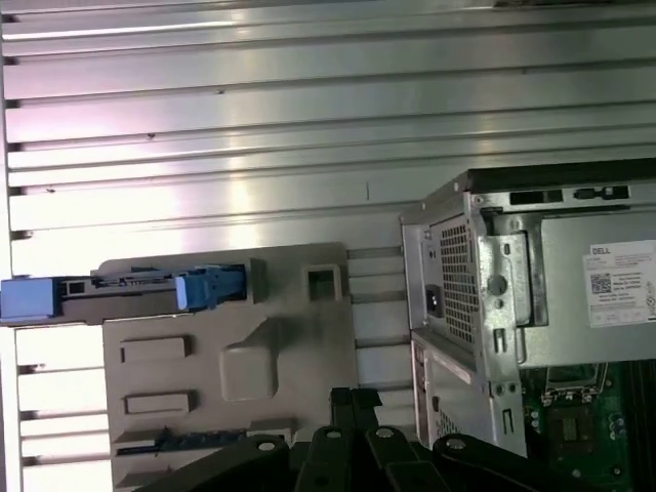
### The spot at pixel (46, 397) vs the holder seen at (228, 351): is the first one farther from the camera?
yes

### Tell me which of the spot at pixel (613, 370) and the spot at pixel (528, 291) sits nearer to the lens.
Comparing the spot at pixel (613, 370) and the spot at pixel (528, 291), the smaller distance from the camera belongs to the spot at pixel (528, 291).

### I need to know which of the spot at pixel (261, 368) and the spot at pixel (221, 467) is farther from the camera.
In terms of distance to the camera, between the spot at pixel (261, 368) and the spot at pixel (221, 467) the larger belongs to the spot at pixel (261, 368).

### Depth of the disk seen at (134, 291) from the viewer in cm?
Along the camera's viewing axis, the disk seen at (134, 291) is 20.8 cm out.

